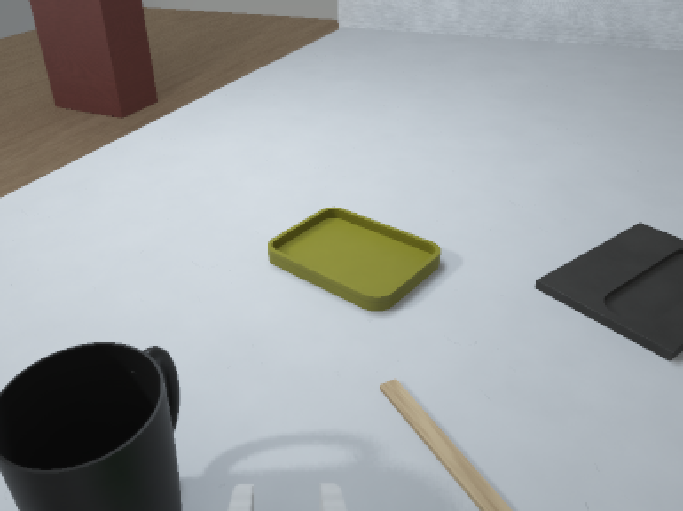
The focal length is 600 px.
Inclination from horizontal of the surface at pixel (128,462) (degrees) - 90 degrees
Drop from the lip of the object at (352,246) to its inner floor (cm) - 1.1 centimetres
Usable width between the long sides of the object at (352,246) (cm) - 10.3 centimetres
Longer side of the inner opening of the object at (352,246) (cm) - 13.6 centimetres
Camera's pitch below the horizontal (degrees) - 33 degrees
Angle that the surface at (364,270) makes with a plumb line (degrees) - 90 degrees
